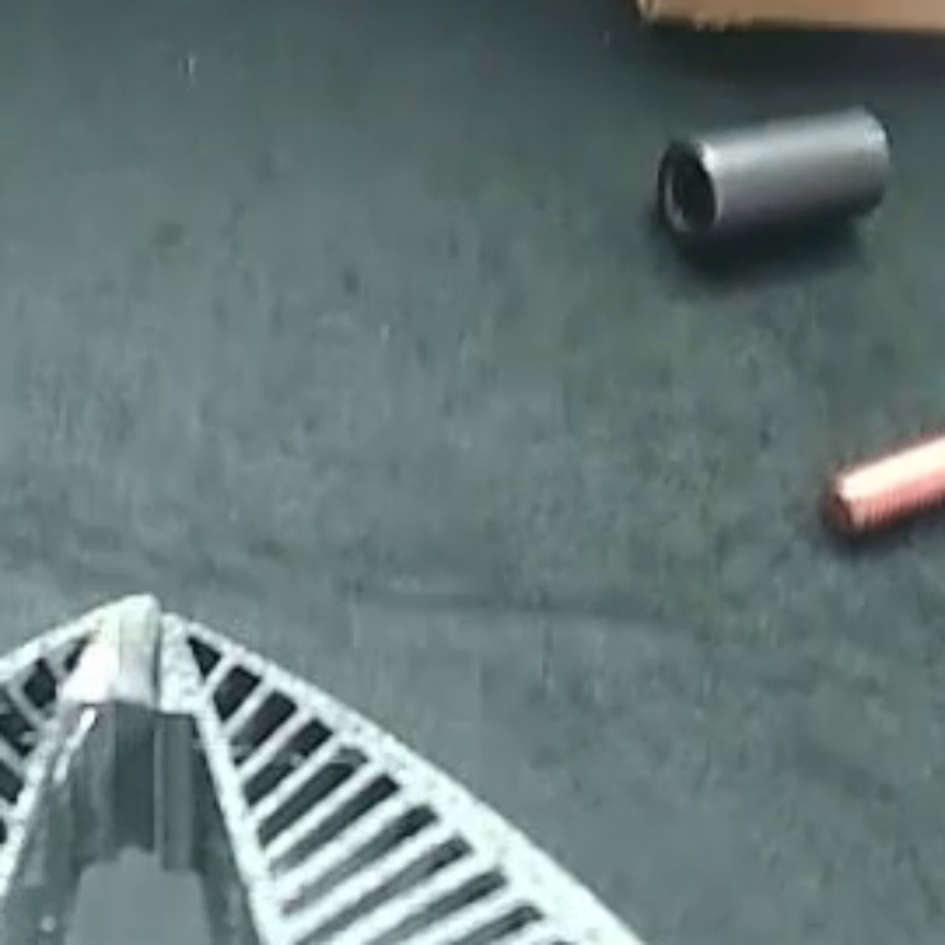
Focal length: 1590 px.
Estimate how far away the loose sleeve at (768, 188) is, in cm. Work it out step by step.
Real span ~ 3.8 cm
Edges: (652, 208), (890, 168)
Apparent span = sqrt((890 - 652)**2 + (208 - 168)**2) = 241 px
Depth = focal length * real span / apparent span = 1590 * 3.8 / 241 = 25.1 cm
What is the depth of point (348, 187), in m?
0.25
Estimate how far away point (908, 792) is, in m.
0.21
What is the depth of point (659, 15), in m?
0.28
